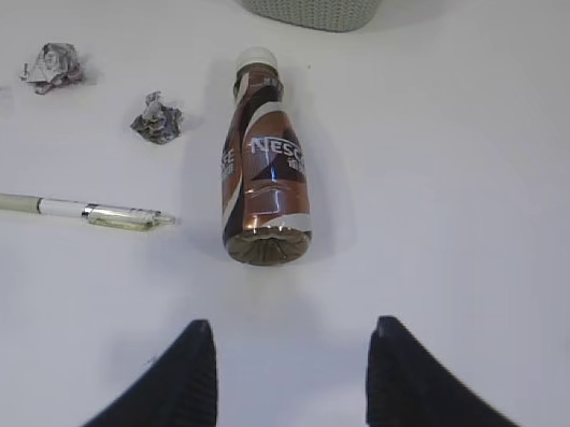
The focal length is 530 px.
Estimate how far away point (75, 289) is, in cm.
36.2
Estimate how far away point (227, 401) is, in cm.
33.3
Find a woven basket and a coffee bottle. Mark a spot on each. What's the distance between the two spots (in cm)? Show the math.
Woven basket: at (322, 6), depth ≈ 42.3 cm
Coffee bottle: at (267, 222), depth ≈ 31.9 cm
Gap across the image ≈ 17.6 cm
Depth gap = 42.3 - 31.9 = 10.4 cm
Total distance = √(gap across the image² + depth gap²) = √(17.6² + 10.4²) = 20.4 cm
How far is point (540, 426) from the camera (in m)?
0.327
